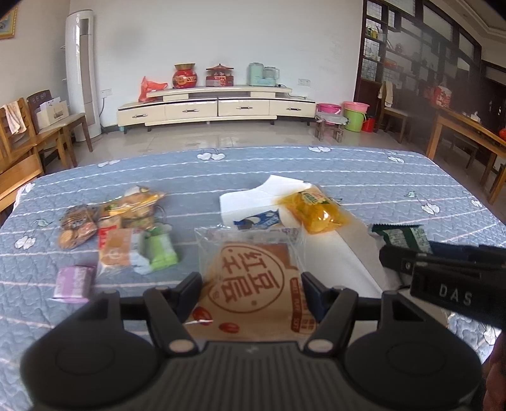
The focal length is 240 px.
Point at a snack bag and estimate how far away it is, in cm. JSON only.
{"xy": [317, 211], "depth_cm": 32.6}
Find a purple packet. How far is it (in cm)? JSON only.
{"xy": [72, 280], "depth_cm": 22.4}
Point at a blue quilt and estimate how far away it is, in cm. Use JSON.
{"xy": [383, 186], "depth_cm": 48.9}
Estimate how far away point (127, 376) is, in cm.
4.3
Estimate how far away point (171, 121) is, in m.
2.328
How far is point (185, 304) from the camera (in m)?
0.104
